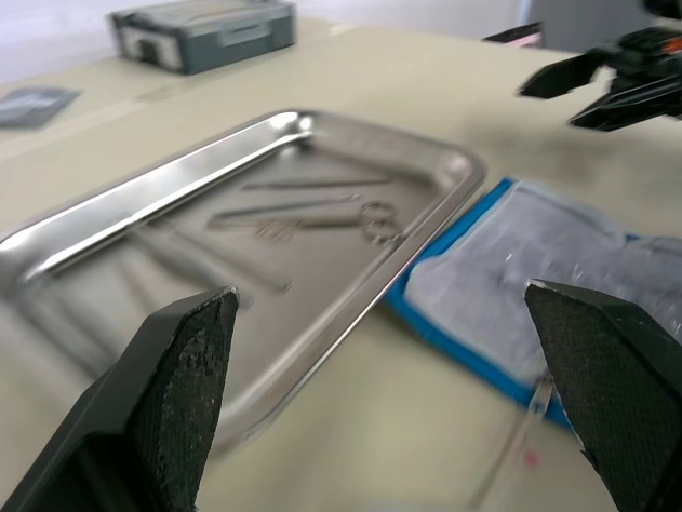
Q: What's the camera depth reading for pixel x=212, y=402? [mm]
A: 84
Q: What is the depth value of pixel x=588, y=345? [mm]
A: 78
Q: In this picture, how far from the camera is pixel x=276, y=36? [mm]
A: 637
